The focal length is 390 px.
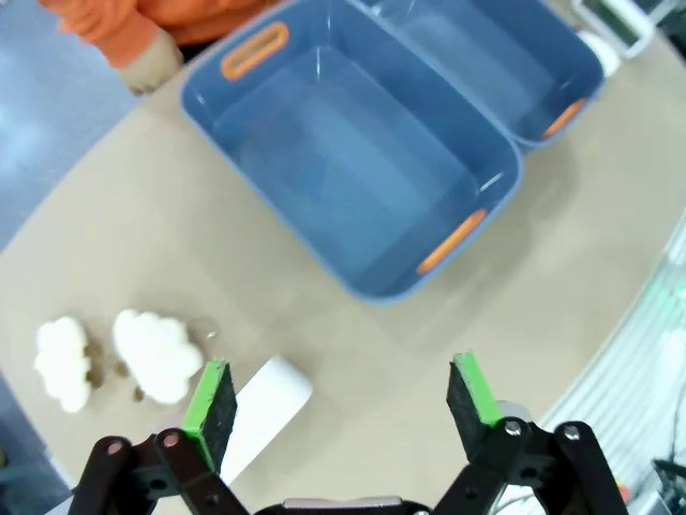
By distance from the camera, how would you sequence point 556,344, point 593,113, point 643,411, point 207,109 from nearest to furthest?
point 207,109 < point 556,344 < point 593,113 < point 643,411

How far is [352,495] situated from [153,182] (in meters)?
0.405

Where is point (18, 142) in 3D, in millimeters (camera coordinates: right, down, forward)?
(-1566, -586, 1340)

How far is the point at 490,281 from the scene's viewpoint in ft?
1.301

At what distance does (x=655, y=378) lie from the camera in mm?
538

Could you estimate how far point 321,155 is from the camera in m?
0.398

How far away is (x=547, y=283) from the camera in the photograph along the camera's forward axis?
399 millimetres

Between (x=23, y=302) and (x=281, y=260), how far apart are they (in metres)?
0.349

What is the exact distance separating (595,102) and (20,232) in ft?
2.627

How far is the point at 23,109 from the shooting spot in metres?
1.363

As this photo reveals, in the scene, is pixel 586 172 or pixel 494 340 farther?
pixel 586 172

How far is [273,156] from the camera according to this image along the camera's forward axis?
15.53 inches

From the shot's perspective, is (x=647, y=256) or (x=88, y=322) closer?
(x=88, y=322)

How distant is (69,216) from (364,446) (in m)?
0.432

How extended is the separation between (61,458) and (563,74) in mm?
801

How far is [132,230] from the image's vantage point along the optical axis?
15.27 inches

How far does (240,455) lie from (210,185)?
273mm

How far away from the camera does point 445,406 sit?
0.380 meters

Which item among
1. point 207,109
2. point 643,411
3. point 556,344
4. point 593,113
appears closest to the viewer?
point 207,109

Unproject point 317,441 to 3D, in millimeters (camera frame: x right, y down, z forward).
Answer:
(-25, 183, 371)

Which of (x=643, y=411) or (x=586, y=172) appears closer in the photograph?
(x=586, y=172)

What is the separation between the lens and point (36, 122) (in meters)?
1.356

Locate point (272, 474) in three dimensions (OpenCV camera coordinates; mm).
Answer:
(-73, 223, 365)
